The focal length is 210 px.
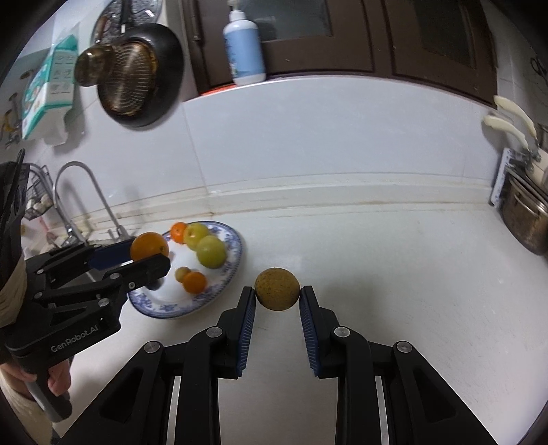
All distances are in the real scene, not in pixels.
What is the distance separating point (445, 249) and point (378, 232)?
127 mm

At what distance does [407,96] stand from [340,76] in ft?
0.40

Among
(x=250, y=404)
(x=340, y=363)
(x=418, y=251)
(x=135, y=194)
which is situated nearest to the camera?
(x=340, y=363)

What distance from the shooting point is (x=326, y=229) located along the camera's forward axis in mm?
348

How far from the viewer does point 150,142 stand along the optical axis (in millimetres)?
347

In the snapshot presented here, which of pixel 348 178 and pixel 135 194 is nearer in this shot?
pixel 348 178

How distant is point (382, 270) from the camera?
26.2cm

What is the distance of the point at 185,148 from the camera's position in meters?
0.36

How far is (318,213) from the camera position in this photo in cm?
38.5

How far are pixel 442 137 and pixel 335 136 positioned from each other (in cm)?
22.5

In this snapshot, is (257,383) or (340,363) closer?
(340,363)

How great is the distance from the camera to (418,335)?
0.18 metres

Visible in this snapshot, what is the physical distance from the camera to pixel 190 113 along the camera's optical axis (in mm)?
311

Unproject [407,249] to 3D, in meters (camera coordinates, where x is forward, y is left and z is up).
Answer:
(0.282, -0.202, -0.023)

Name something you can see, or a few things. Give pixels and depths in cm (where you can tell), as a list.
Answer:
- orange [149, 245]: 13.9 cm
- dark pan [140, 75]
- tap [104, 201]: 33.8 cm
- plate [236, 253]: 31.2 cm

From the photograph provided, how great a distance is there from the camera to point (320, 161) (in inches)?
14.10

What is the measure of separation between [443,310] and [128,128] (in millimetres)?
624

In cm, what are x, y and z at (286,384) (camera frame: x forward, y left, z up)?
(16.9, -1.0, -14.6)
